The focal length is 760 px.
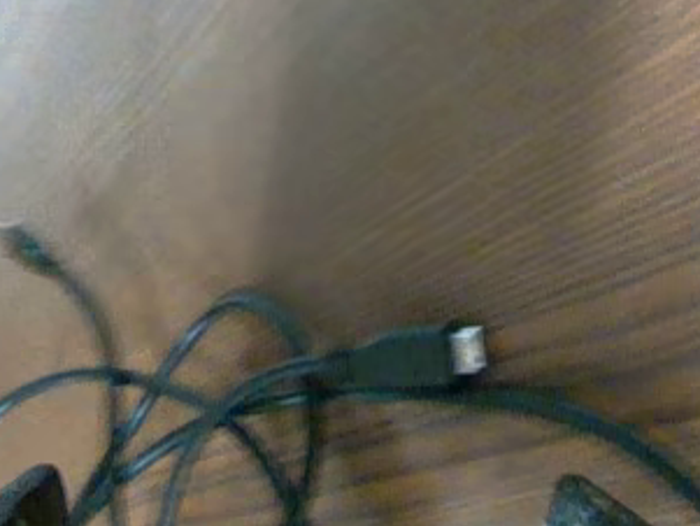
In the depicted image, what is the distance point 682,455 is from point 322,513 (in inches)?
4.66

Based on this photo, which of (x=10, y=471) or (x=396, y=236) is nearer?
(x=396, y=236)

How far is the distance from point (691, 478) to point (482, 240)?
7.0 cm

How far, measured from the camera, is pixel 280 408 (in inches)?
9.83

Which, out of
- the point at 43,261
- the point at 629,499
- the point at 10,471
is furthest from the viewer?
the point at 10,471

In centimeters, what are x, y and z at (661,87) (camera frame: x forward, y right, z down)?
(15.6, 6.3, -3.6)

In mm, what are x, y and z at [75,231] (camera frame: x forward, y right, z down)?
(372, -138, -16)

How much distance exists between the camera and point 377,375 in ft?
0.690

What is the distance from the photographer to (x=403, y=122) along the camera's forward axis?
209 mm

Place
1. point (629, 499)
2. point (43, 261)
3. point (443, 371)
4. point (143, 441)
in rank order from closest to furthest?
1. point (629, 499)
2. point (443, 371)
3. point (143, 441)
4. point (43, 261)

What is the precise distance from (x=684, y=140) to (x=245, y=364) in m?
0.164

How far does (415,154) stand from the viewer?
0.674 ft

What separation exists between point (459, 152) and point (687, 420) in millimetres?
82

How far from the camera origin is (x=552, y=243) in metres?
0.175

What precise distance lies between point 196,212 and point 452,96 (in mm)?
127

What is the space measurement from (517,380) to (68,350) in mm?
271

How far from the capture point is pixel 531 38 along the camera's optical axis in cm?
17.8

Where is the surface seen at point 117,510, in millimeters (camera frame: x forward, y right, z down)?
(341, -106, 113)

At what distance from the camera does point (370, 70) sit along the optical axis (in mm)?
217

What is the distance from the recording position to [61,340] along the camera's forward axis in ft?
1.268

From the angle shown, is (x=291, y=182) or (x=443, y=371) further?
(x=291, y=182)

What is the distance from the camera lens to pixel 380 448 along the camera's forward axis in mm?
218

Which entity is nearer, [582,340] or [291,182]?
[582,340]
